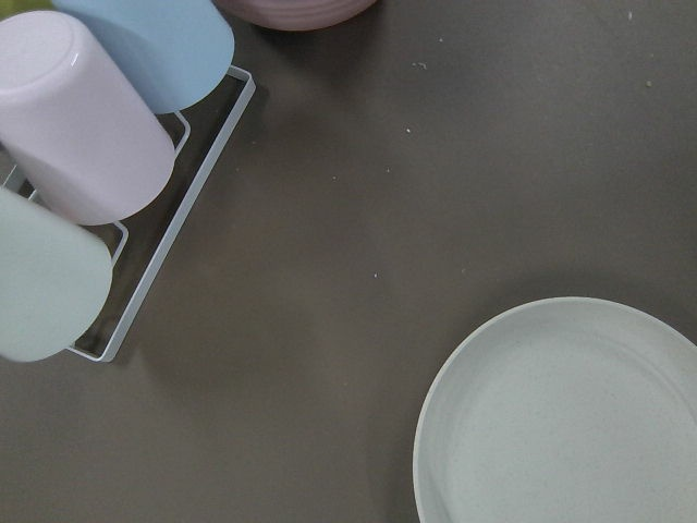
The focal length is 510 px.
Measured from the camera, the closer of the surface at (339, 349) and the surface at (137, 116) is the surface at (137, 116).
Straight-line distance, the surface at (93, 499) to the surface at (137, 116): 24.1cm.
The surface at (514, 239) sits 35.1cm from the camera.
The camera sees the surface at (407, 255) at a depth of 35.2cm.
